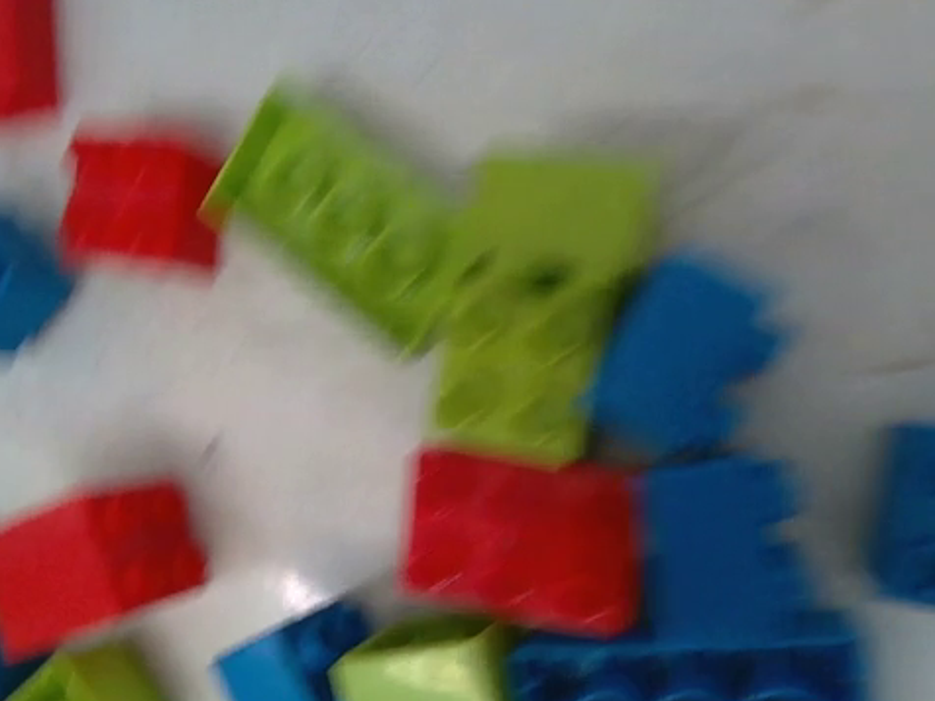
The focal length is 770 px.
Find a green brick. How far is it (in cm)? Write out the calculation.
Location: (423, 684)
Edge pixels: (336, 698), (504, 684)
Size in pixels = sqrt((504 - 336)^2 + (698 - 684)^2) = 169 px
Actual size ≈ 3.5 cm
Distance from the camera = focal length * actual size / size in pixels = 770 * 3.5 / 169 = 15.9 cm
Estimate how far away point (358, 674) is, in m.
0.156
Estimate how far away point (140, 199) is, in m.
0.179
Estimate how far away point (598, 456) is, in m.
0.155
